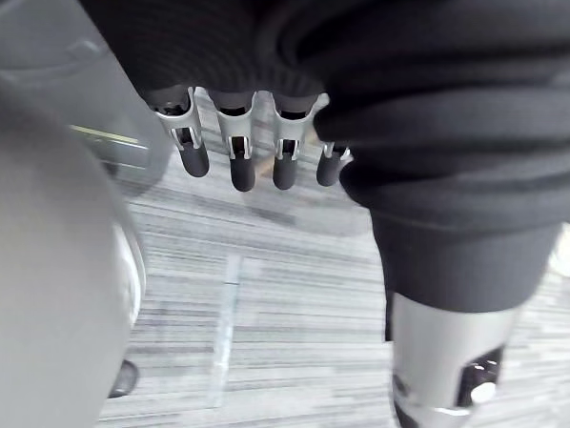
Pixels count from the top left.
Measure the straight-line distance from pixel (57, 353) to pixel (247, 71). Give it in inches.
~6.2 in

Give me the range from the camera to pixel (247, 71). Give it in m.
0.076 m.

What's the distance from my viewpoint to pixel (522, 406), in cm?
Looks like 95.7 cm.

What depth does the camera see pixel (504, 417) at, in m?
Looks like 0.909 m.

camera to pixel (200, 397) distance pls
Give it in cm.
56.1 cm.

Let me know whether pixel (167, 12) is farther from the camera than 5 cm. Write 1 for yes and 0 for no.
1

